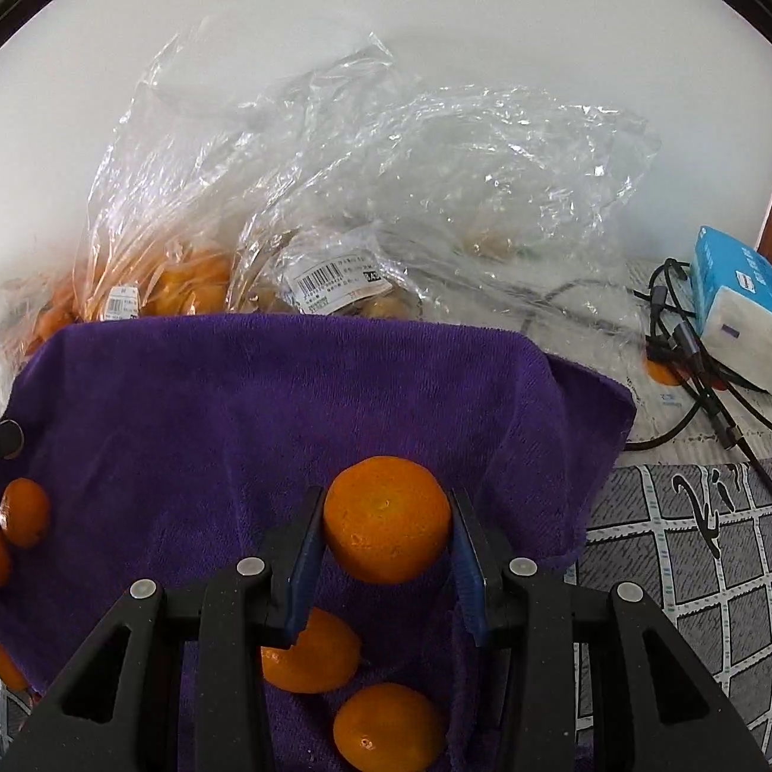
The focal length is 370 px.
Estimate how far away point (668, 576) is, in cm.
10.4
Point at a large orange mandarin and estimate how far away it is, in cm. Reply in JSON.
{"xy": [387, 515], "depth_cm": 9.6}
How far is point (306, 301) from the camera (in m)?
0.19
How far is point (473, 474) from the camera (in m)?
0.14
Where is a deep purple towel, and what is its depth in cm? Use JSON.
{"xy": [176, 438], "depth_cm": 16.8}
